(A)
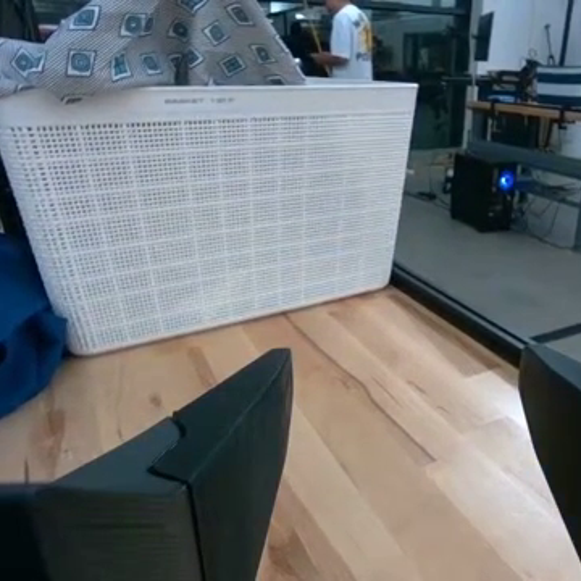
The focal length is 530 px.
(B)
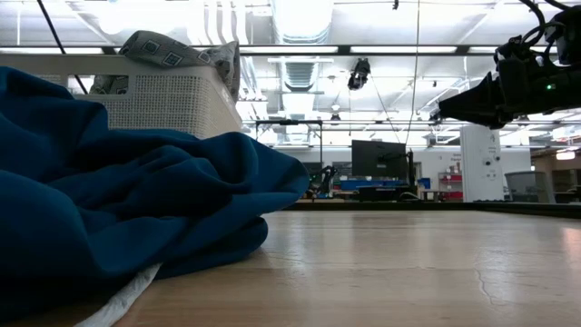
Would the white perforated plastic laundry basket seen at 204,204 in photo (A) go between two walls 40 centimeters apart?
yep
